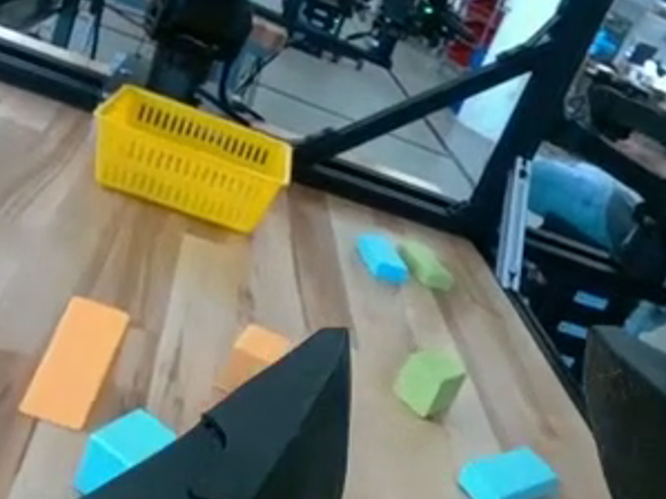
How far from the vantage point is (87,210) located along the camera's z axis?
0.54m

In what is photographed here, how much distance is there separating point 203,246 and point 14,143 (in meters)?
0.17

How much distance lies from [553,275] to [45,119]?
22.38 inches

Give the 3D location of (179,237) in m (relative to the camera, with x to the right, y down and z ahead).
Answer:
(-0.112, -0.009, 0.553)

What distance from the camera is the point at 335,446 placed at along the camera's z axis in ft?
0.29

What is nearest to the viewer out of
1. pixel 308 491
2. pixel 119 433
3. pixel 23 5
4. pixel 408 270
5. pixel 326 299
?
pixel 308 491

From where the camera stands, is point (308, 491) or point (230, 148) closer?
point (308, 491)

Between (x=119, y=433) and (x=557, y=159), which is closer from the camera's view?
(x=119, y=433)

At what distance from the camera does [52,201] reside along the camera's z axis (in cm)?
53.0

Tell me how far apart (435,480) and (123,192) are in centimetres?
33.4

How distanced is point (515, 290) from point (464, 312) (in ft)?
0.39

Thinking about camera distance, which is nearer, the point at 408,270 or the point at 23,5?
the point at 408,270

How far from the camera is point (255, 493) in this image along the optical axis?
62 millimetres

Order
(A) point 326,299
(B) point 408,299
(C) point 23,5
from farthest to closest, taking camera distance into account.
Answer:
(C) point 23,5, (B) point 408,299, (A) point 326,299

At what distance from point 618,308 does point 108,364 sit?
0.70 meters

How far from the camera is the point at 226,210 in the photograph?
1.945ft

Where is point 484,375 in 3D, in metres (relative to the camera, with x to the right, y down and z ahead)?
(0.116, 0.095, 0.540)

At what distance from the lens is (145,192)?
587 mm

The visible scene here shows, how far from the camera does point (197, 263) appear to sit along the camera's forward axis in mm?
527

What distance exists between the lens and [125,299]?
1.486ft

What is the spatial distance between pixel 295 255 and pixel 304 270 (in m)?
0.02

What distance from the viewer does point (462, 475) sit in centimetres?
40.6

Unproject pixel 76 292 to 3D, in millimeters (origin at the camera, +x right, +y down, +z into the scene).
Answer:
(-148, 25, 442)
